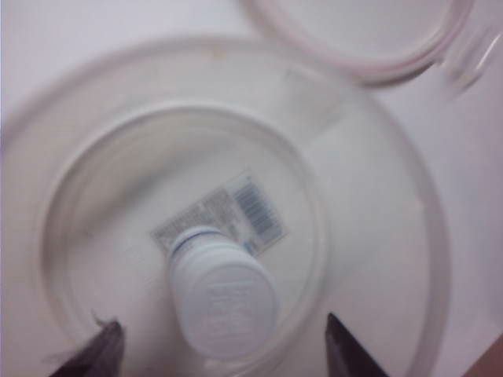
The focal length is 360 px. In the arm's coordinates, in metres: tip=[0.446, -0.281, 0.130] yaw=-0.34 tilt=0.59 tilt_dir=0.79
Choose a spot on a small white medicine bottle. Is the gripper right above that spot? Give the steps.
Small white medicine bottle: pixel (224, 301)
Where the gripper would land: (215, 315)
Offset right in the image ~ 0.003 m
Offset up in the image ~ 0.004 m
Image right, in the arm's axes = (cos(yaw), sin(yaw)) = (cos(-0.34), sin(-0.34)) = (0.943, -0.333)
Image up, in the arm's axes = (-sin(yaw), cos(yaw)) = (0.333, 0.943)
Move = offset right * image right + offset up * image up = 0.003 * (0.943, -0.333) + 0.004 * (0.333, 0.943) = (0.004, 0.003) m
Target = tip + move = (0.446, -0.281) + (0.004, 0.003) = (0.450, -0.278) m
Length of the move = sqrt(0.004**2 + 0.003**2) = 0.005 m
Lined up (within 0.02 m)? 0.005 < 0.02, so yes
